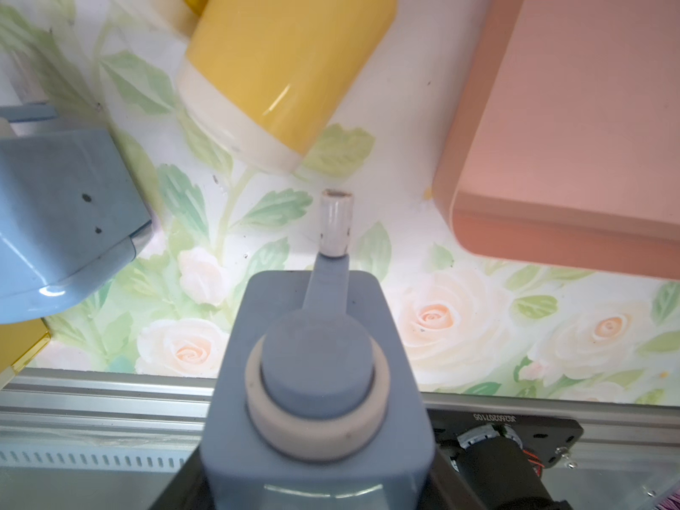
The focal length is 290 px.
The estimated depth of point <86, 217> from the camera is 11.8 cm.
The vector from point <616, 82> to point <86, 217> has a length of 27.2 cm.
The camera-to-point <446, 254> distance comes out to 20.7 cm.
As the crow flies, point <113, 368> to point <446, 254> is 27.4 cm.
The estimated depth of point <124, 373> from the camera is 22.2 cm.
